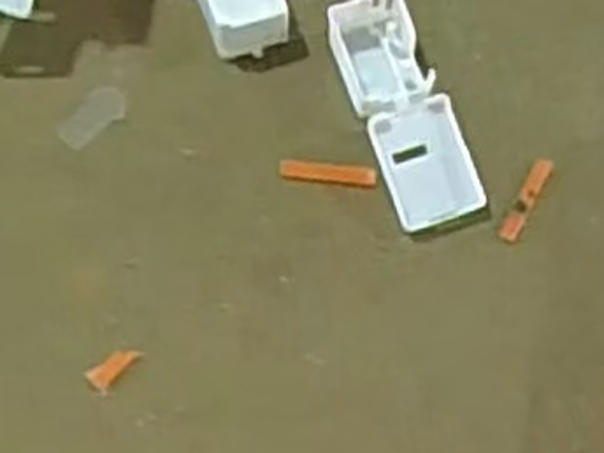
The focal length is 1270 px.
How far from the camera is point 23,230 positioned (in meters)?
0.282

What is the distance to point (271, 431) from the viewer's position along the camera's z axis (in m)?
0.261

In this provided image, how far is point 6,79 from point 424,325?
11.4 centimetres

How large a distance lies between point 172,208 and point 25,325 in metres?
0.042

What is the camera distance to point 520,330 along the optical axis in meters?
0.271

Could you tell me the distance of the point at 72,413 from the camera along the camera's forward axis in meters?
0.264

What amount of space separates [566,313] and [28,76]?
5.33 inches

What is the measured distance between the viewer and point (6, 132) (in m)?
0.294

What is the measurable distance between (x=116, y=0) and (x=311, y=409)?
0.113m

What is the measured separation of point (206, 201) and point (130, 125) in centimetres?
2.6

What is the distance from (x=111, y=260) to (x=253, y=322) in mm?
35

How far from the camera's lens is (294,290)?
27.6 cm

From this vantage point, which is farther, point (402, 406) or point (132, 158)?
point (132, 158)

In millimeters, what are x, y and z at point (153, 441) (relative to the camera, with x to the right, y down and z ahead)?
(-31, 45, 261)

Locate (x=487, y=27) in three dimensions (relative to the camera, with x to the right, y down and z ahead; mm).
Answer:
(44, -47, 305)

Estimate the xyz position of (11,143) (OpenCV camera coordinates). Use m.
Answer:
(-0.066, -0.019, 0.292)

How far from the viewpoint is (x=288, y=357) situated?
269mm

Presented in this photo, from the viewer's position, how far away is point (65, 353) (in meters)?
0.270

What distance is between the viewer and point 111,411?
264 millimetres
